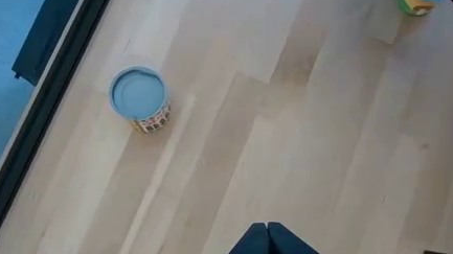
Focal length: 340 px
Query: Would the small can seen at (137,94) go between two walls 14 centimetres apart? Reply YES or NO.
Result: YES
